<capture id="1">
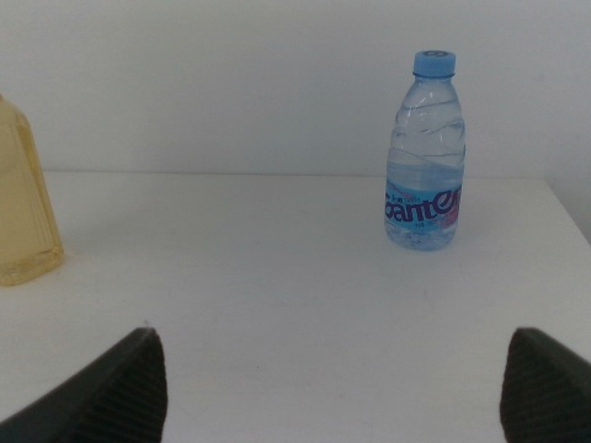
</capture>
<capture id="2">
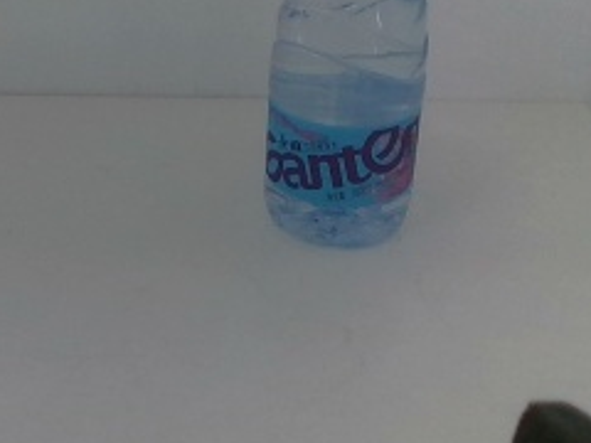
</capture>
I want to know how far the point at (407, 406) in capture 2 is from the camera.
It's about 16.0 inches away.
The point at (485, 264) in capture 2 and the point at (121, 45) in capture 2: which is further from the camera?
Probably the point at (121, 45) in capture 2.
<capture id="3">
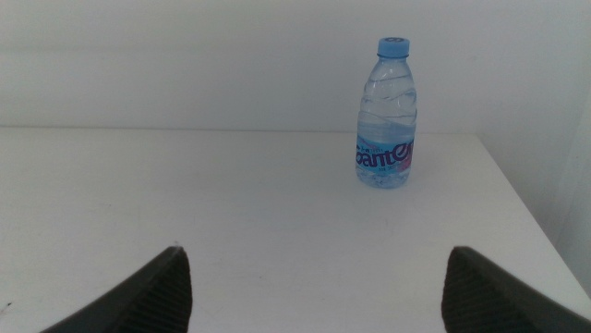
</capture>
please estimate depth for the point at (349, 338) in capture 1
Its depth is about 15.2 inches.
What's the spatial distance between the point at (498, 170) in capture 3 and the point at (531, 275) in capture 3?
Straight line: 8.0 inches.
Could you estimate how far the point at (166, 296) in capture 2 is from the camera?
The depth is 18.1 inches.
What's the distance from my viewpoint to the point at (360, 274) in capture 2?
Maybe 19.0 inches.
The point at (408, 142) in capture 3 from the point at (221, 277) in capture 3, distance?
Roughly 9.7 inches.
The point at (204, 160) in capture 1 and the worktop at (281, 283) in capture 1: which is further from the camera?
Looks like the point at (204, 160) in capture 1.
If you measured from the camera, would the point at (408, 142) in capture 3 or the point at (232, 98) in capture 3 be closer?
That's the point at (408, 142) in capture 3.
